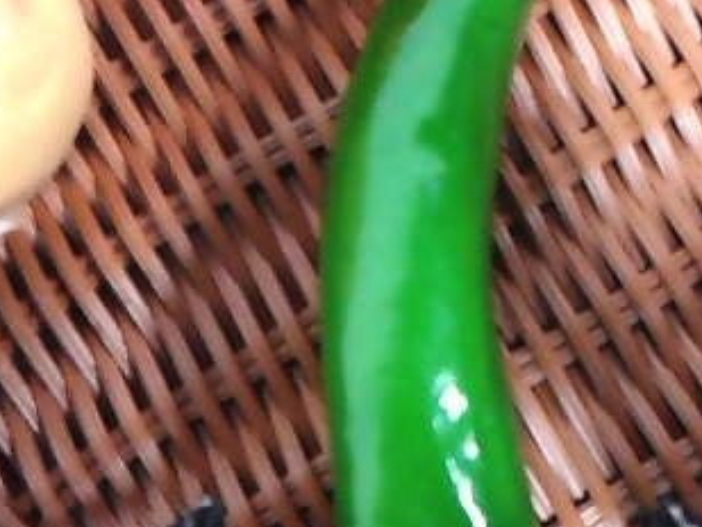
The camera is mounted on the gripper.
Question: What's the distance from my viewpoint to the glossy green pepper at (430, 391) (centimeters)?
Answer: 12.4 cm

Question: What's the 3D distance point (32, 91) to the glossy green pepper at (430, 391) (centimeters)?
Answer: 5.9 cm

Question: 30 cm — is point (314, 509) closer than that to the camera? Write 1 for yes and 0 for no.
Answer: 1

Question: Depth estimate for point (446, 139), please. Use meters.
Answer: 0.131 m

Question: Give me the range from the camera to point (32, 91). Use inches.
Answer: 5.0 in

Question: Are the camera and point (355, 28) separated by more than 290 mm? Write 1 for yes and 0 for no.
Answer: 0

